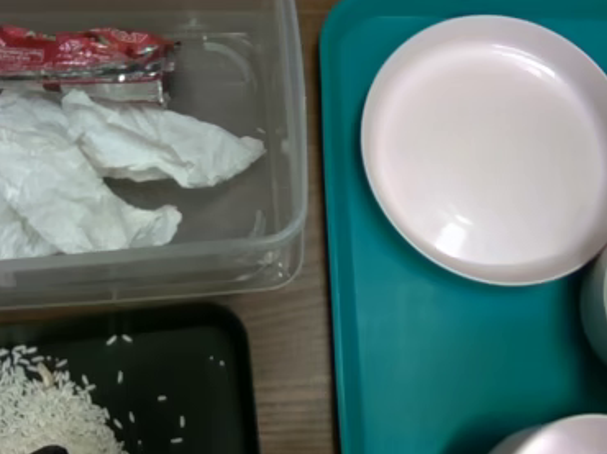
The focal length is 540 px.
- Of two statements, 'the white tissue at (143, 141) is left of the centre' and 'the white tissue is right of the centre', which is true, the first or the second?
A) the second B) the first
- B
- After mirroring the image top-to-bottom, is the black tray at (184, 363) on the left or right side?
A) right B) left
- B
